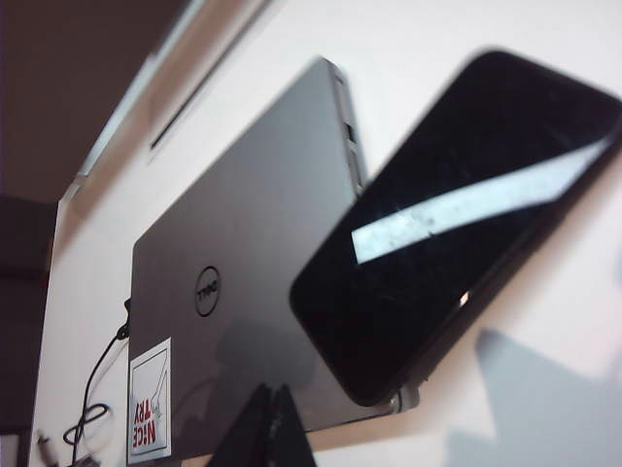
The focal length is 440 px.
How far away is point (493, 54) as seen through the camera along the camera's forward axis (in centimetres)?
20.5

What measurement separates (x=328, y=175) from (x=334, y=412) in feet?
0.433

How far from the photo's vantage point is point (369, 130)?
0.275 meters

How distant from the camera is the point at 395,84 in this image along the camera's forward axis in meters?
0.268

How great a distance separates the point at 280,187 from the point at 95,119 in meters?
0.542

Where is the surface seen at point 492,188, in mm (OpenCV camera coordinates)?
(74, -18, 186)

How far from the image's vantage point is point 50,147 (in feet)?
2.439

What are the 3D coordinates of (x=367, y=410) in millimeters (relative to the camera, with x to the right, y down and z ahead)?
(24, 84, 210)

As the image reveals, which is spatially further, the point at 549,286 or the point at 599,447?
the point at 549,286

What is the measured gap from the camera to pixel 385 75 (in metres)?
0.276

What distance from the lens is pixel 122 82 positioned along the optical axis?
652 mm

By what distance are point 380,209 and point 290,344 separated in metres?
0.100

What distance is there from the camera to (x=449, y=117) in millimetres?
211

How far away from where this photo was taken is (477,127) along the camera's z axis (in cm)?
19.9

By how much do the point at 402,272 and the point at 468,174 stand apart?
5.2 centimetres

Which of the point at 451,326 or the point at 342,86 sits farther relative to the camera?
the point at 342,86

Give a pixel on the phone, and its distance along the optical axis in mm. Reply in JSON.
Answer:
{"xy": [447, 224], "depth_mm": 195}

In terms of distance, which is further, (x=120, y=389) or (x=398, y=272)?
(x=120, y=389)
